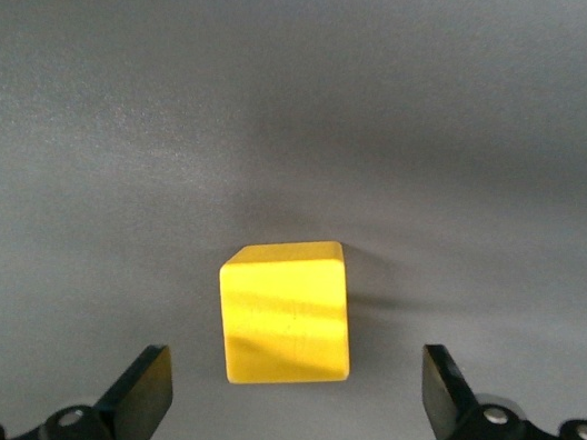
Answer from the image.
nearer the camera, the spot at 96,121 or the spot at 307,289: The spot at 307,289
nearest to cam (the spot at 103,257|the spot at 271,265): The spot at 271,265
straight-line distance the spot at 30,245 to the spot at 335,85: 7.0 in
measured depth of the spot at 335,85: 8.3 in
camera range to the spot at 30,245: 9.1 in
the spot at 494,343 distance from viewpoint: 8.5 in
